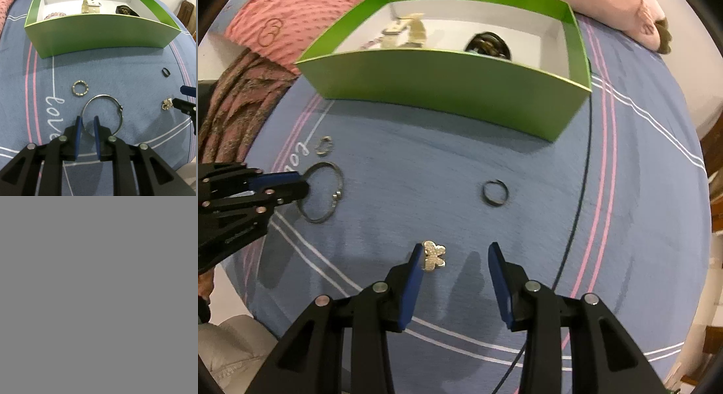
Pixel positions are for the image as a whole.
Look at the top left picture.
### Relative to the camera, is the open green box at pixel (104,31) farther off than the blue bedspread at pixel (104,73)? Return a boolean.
false

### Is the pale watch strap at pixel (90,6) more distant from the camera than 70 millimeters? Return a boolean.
true

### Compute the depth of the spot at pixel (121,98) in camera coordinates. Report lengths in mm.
153 millimeters

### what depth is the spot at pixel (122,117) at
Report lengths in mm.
146 millimeters

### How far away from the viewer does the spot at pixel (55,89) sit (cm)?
14 centimeters

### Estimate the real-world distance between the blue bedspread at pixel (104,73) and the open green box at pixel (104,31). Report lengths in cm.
6 centimeters

